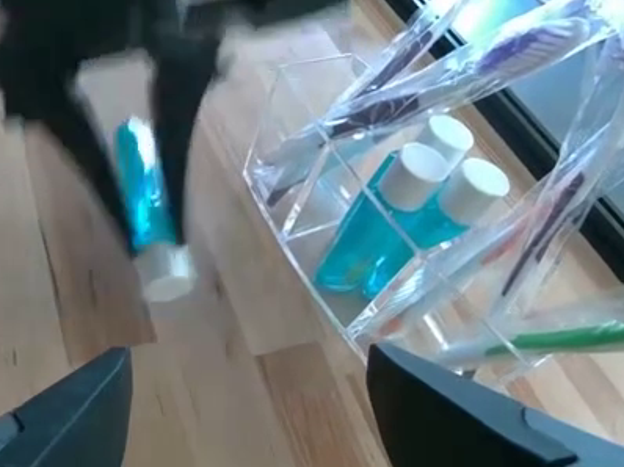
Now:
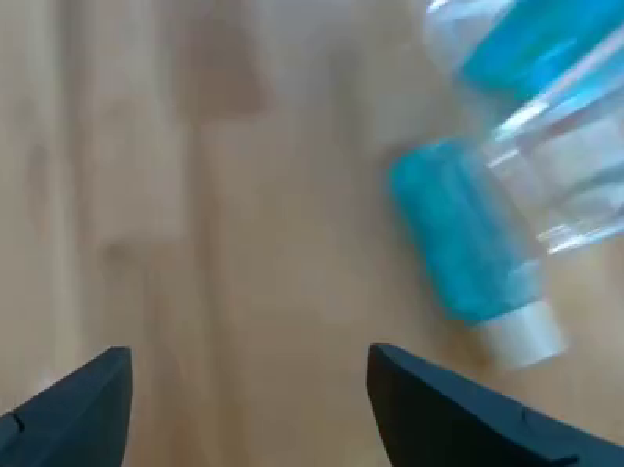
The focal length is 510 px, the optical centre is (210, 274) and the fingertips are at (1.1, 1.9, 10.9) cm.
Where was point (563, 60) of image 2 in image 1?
[385, 273]
